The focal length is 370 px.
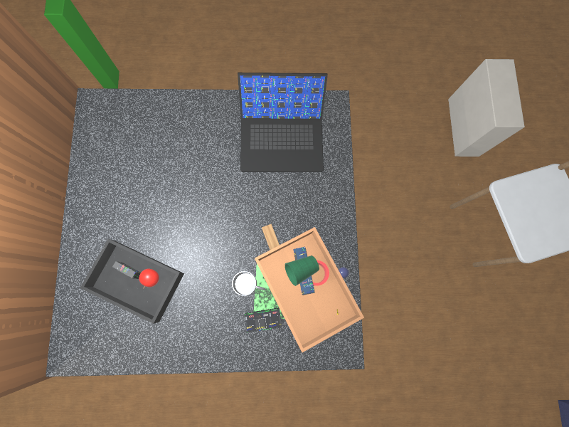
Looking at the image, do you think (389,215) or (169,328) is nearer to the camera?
(169,328)

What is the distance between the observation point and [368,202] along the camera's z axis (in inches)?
91.55

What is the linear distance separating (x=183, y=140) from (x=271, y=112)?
38.9 centimetres

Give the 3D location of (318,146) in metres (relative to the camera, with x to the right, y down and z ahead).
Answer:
(0.142, -0.283, 1.554)

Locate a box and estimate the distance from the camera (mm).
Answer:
(126,270), 1359 mm

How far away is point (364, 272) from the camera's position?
2234mm

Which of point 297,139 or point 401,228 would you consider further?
point 401,228

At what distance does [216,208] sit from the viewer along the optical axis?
1.493m

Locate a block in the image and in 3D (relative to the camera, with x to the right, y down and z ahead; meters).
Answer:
(270, 236), at (-0.055, 0.091, 1.451)

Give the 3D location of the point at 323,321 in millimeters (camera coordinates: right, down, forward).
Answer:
(149, 414, 1416)

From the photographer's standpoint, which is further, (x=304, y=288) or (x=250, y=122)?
(x=250, y=122)

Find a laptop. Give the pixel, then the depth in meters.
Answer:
(282, 122), 1.570 meters

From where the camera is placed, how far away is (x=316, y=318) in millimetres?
1417

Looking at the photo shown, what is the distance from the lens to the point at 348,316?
4.669 ft

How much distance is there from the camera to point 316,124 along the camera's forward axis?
1574 mm

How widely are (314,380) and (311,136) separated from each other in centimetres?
138.4

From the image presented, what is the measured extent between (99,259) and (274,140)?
0.820 metres

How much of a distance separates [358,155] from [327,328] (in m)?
1.312

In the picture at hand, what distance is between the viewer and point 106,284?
141.2cm

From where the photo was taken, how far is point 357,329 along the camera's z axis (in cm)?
141.8
